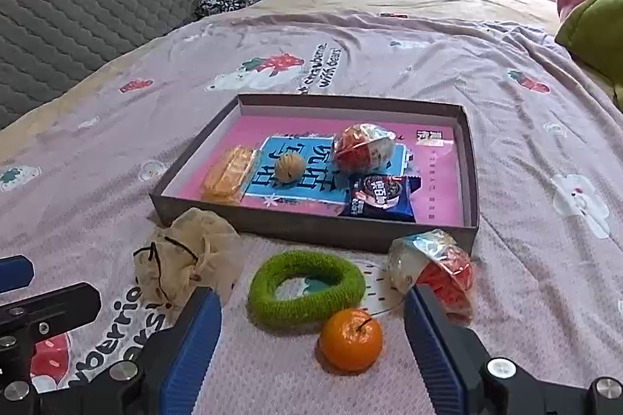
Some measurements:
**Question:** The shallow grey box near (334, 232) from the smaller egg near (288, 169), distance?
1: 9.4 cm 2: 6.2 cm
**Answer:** 1: 9.4 cm

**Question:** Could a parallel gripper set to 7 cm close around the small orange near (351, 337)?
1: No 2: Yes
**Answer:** 2: Yes

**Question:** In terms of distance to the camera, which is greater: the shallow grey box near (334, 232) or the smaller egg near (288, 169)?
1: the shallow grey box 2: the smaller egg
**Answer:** 2: the smaller egg

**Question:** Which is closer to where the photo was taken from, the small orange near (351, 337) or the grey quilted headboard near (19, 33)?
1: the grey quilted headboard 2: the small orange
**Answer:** 2: the small orange

